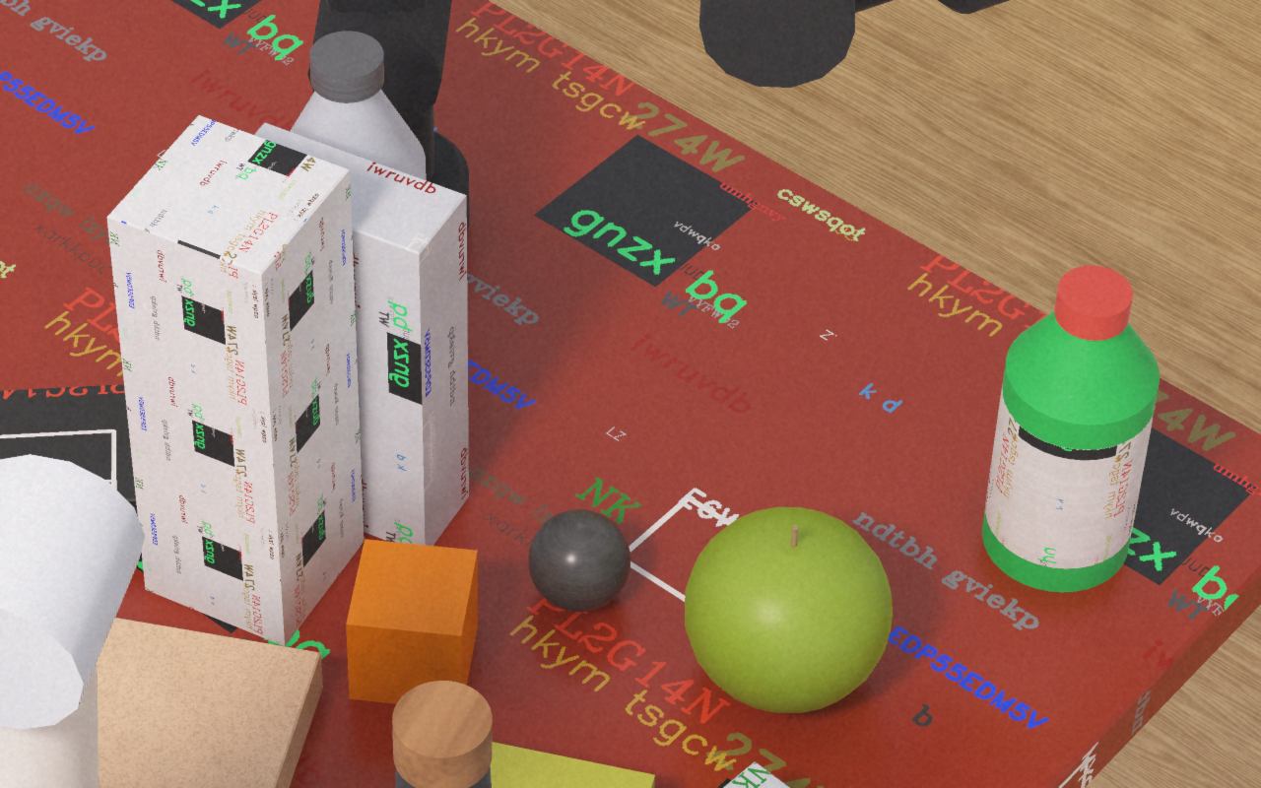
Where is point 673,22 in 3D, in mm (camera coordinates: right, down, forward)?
(38, -327, 3203)

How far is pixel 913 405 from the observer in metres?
1.615

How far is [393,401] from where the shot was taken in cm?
148.5

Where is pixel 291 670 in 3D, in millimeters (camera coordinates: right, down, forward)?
(-137, 111, 1467)

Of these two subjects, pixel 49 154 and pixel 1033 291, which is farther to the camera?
pixel 1033 291

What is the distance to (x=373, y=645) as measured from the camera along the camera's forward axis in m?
1.463

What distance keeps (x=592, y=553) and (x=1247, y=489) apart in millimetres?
298

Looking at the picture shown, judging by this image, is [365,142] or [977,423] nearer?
[365,142]

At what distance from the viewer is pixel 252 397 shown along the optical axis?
140.7cm

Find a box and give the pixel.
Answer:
[240,375]

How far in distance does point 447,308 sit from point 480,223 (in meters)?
0.228

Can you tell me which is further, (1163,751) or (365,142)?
(1163,751)

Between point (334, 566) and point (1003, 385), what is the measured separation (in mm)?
289

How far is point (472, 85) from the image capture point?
176.0cm

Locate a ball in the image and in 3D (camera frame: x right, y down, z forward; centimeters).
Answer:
(579,560), at (-2.1, 6.8, 149.5)

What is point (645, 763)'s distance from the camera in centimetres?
146.9

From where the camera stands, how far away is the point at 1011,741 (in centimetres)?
148.2

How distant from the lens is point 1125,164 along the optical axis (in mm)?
3086

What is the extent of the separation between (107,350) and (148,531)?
154 mm
